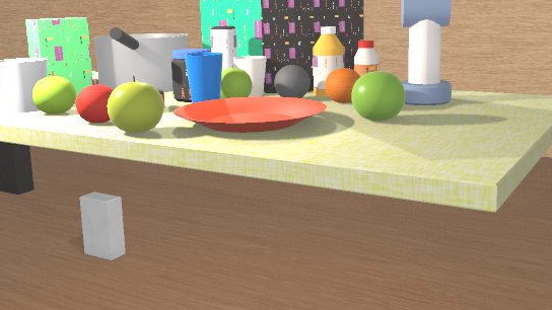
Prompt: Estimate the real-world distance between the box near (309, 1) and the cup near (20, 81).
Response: The actual distance between the box near (309, 1) and the cup near (20, 81) is close to 0.56 metres.

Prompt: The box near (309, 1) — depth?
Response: The box near (309, 1) sits 1.27 metres from the camera.

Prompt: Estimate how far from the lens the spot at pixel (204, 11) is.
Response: From the viewpoint of this photo, the spot at pixel (204, 11) is 1.47 metres away.

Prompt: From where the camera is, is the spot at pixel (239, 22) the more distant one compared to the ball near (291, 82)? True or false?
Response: true

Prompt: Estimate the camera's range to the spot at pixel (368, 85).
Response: The z-distance from the camera to the spot at pixel (368, 85) is 0.95 metres.

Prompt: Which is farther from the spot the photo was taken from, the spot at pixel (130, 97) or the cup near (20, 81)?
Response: Between the cup near (20, 81) and the spot at pixel (130, 97), the one that lies farther from the camera is the cup near (20, 81).

